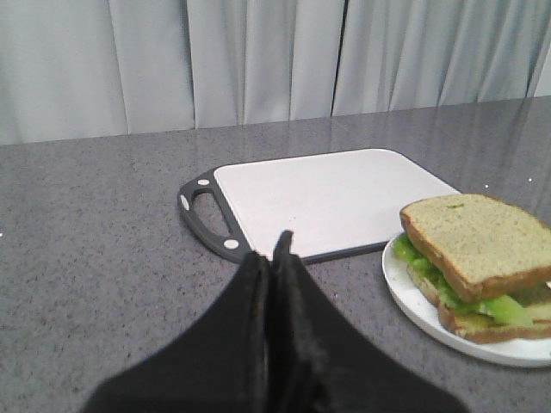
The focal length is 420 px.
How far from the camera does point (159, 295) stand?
38.0 cm

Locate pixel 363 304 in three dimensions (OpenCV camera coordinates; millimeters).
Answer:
(78, 104, 378)

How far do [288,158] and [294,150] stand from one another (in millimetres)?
55

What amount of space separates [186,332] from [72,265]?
386mm

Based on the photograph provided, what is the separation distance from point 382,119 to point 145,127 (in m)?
0.46

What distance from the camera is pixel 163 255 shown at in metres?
0.43

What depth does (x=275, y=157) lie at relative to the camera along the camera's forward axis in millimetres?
663

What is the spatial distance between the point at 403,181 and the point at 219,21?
0.39 m

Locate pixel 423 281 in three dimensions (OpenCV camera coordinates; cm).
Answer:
(13.2, 8.5, 38.2)

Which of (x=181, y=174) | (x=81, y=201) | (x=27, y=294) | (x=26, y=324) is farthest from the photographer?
(x=181, y=174)

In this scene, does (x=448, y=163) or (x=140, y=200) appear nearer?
(x=140, y=200)

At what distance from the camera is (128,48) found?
66.3 centimetres

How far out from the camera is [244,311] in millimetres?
86

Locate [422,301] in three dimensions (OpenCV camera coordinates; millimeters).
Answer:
(130, 102, 377)

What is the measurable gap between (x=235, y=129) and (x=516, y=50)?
0.67 metres

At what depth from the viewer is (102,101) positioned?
68.9 cm

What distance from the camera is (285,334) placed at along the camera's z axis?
91mm

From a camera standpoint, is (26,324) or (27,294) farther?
(27,294)

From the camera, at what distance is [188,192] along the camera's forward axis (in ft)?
1.71

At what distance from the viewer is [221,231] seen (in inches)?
18.58

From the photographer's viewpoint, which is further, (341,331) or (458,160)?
(458,160)

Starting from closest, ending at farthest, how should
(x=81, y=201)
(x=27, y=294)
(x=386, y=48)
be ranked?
(x=27, y=294) < (x=81, y=201) < (x=386, y=48)

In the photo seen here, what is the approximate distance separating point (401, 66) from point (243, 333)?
875 millimetres
